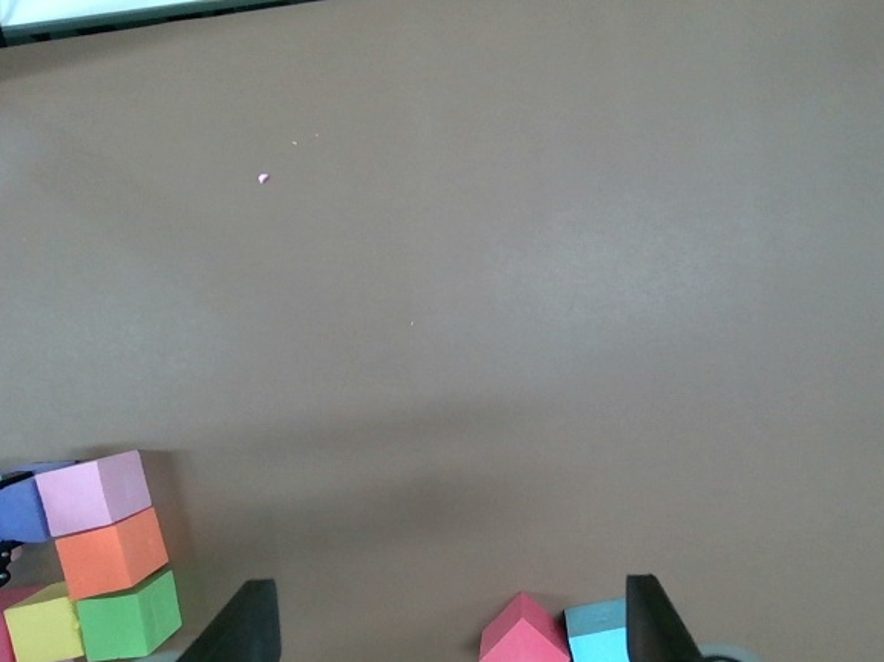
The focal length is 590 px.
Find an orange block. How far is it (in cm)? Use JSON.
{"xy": [107, 558], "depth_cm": 53.6}
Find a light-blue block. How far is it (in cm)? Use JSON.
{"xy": [597, 626], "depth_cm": 54.4}
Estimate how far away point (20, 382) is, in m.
0.594
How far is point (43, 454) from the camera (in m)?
0.598
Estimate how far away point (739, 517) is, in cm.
56.9
